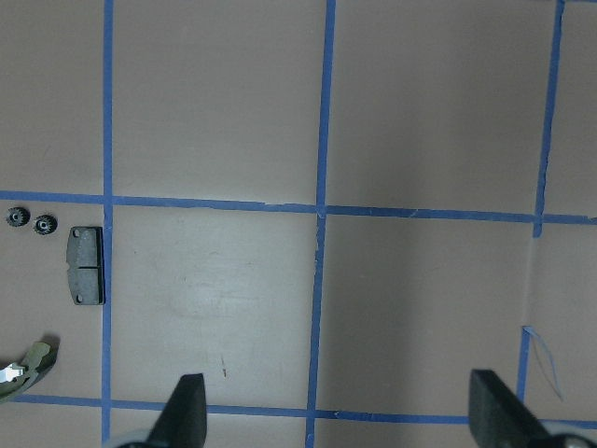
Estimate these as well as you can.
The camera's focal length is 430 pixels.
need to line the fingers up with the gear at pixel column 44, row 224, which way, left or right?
left

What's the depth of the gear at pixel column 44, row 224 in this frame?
approx. 48.7 cm

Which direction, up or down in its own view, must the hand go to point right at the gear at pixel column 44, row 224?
up

